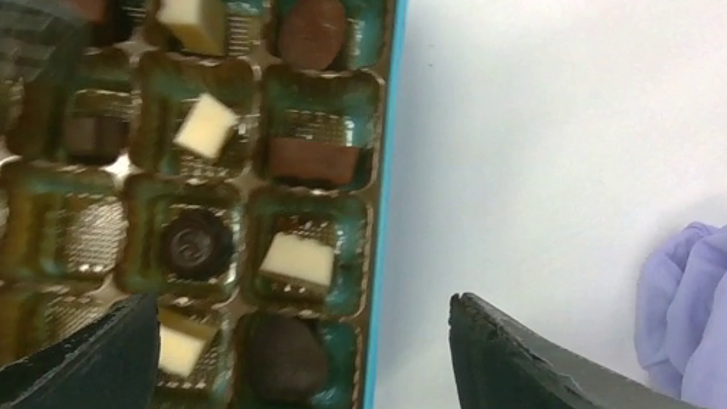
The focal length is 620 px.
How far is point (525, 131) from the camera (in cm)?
26.4
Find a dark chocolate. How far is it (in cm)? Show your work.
Position in the image: (196, 237)
Edges: (160, 244), (232, 244)
Apparent span = 232 - 160 = 72 px
Actual span ≈ 2.6 cm
Distance from the camera = focal length * actual span / apparent span = 620 * 2.6 / 72 = 22.4 cm
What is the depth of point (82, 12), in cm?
22.3
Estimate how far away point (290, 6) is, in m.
0.23
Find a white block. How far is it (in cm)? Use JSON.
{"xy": [191, 15], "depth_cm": 22.5}
